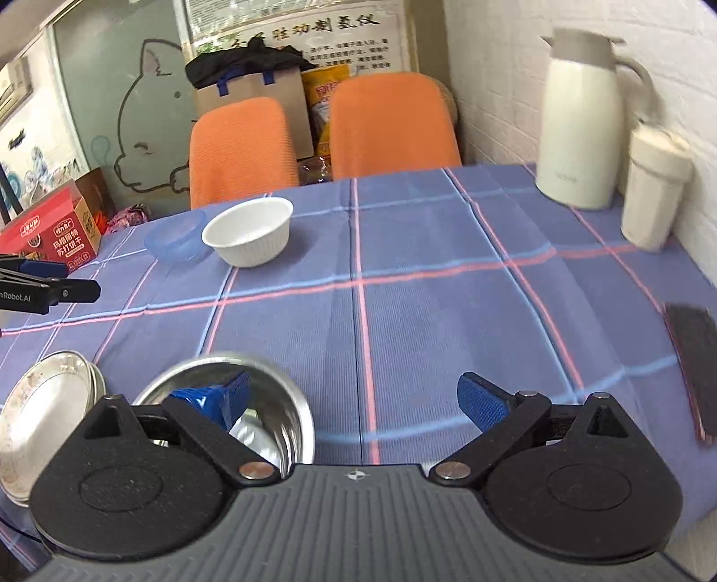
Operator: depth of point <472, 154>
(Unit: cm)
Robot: About 112.0 centimetres.
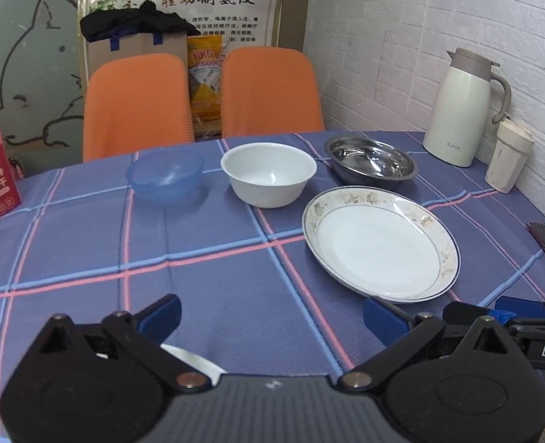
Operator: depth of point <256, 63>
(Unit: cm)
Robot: About 84.7 centimetres.
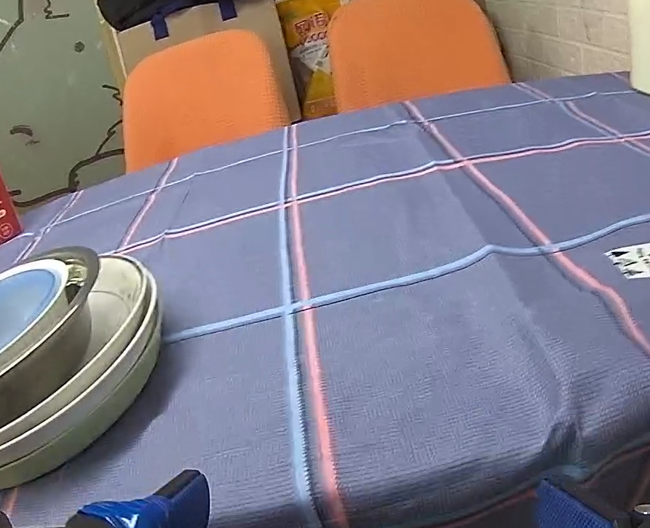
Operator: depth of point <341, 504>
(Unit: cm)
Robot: About 18.3 centimetres.
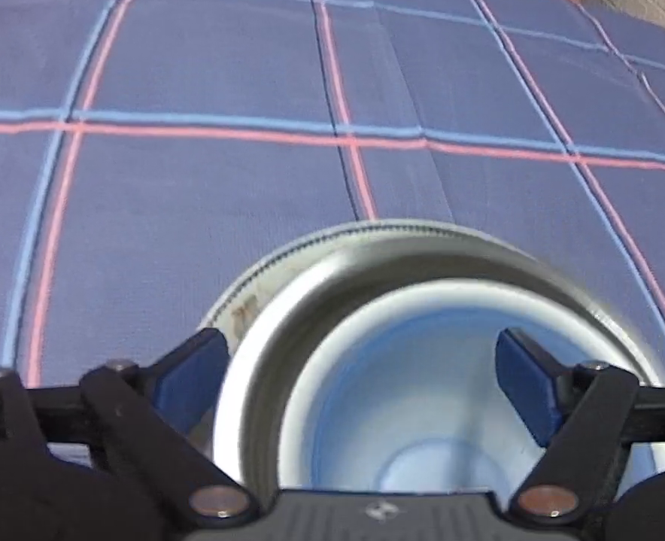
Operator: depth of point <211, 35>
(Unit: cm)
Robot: About 33.6 centimetres.
